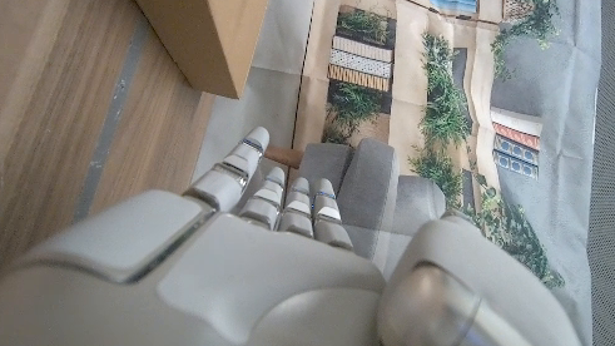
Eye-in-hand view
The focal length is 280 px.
Determine whether pixel (534, 194) is positioned farther from the camera than pixel (41, 223).
Yes.
How far from the camera would you say pixel (18, 163) is? Measure in centimeters. Don't use digits.
Nineteen centimetres.
dist pixel (18, 163) to pixel (581, 9)? Measure in centimeters. Don't use digits.
One hundred one centimetres.
Which of pixel (415, 24) or pixel (600, 311) is the shorter distance from the camera?
Pixel (415, 24).
Depth-wise, pixel (395, 237) or pixel (581, 9): which comes first?
Pixel (395, 237).
Measure pixel (41, 223) to pixel (534, 194), straight line. Measure in centimeters. Don't use digits.
Eighty centimetres.
